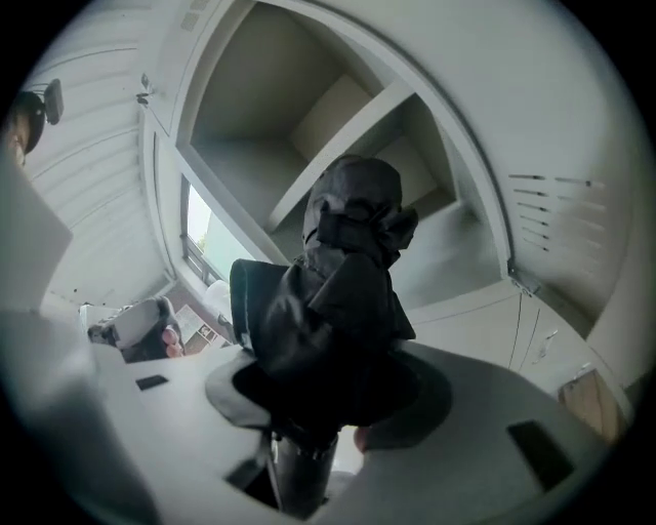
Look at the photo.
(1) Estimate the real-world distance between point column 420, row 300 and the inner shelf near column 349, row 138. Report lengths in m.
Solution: around 0.201 metres
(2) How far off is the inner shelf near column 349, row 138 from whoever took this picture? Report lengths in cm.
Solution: around 13.9 centimetres
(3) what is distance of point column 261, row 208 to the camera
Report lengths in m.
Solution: around 0.271 metres
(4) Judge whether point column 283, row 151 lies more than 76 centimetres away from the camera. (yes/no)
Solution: no
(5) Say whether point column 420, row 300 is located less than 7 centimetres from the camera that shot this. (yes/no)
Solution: no
